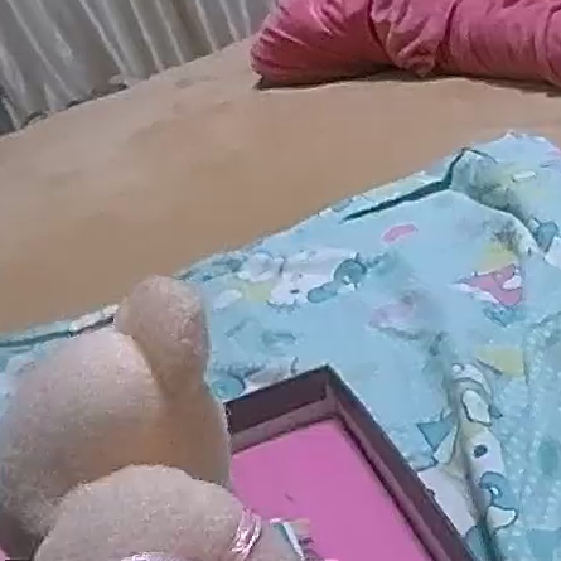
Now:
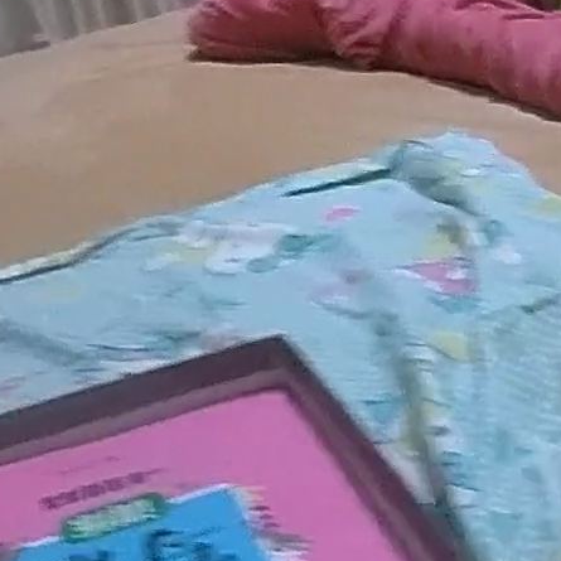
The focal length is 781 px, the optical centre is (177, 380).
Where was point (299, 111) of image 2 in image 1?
[362, 130]
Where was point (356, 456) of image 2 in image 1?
[401, 483]
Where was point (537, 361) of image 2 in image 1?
out of view
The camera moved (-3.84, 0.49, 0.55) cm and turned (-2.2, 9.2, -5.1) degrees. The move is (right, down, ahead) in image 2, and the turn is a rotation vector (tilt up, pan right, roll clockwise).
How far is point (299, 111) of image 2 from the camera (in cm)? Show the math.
In image 1: (362, 130)
Lens distortion: too large to triangulate
Estimated depth ≈ 84.2 cm
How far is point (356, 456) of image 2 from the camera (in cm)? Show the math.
In image 1: (401, 483)
Lens distortion: too large to triangulate
Estimated depth ≈ 33.7 cm
